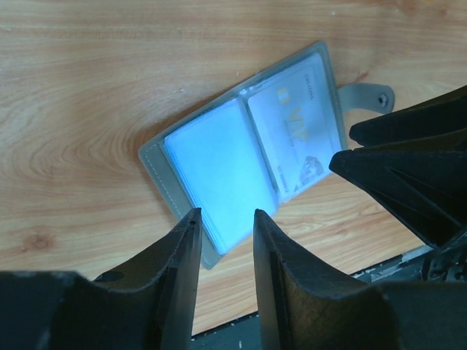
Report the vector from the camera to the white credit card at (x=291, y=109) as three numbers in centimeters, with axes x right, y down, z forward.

[4.4, -4.9, 22.4]

